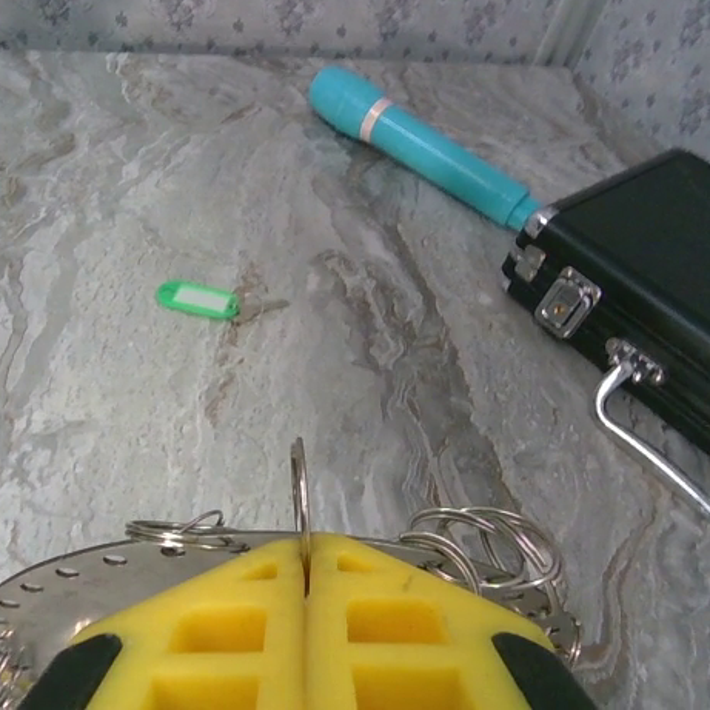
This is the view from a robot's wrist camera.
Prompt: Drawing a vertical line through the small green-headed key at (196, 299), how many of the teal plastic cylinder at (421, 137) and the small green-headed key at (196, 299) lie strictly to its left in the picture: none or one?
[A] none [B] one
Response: [A] none

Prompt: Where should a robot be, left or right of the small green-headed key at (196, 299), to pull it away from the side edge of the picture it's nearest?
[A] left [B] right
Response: [B] right

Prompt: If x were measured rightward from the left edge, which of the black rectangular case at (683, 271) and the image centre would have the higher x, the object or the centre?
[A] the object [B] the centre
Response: [A] the object

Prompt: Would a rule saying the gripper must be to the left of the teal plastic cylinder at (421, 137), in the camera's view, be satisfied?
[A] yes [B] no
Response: [A] yes

